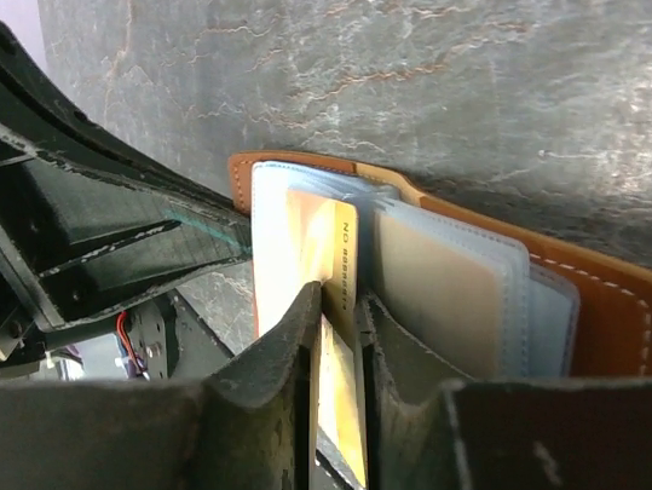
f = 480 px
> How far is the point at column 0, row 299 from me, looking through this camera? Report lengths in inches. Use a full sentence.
Measured from the camera, the point at column 0, row 299 is 6.4in away.
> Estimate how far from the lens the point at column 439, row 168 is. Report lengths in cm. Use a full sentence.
The point at column 439, row 168 appears at a camera distance of 12.3cm.
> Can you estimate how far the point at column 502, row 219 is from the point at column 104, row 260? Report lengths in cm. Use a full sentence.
The distance separating the point at column 104, row 260 and the point at column 502, row 219 is roughly 14.1cm.
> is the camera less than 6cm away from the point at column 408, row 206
Nope
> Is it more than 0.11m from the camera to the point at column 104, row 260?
Yep
